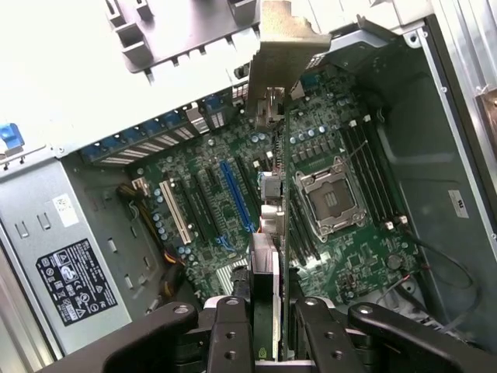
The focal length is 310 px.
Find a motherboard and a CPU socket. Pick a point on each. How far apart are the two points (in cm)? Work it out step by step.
Motherboard: at (349, 252), depth ≈ 41.8 cm
CPU socket: at (328, 194), depth ≈ 41.1 cm
Offset in the image plane ≈ 8.5 cm
Depth offset = 41.8 − 41.1 = 0.7 cm
Straight-line distance = √(offset in the image plane² + depth offset²) = √(8.5² + 0.7²) = 8.5 cm
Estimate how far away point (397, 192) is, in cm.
41.5
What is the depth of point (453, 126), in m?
0.265
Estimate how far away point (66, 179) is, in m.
0.257
